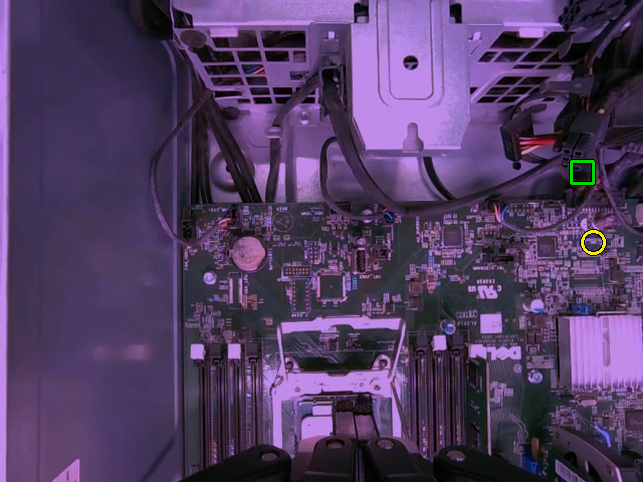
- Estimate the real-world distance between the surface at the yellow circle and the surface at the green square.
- approx. 4.4 cm
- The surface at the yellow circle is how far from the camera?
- approx. 24.3 cm
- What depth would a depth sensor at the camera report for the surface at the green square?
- approx. 24.6 cm
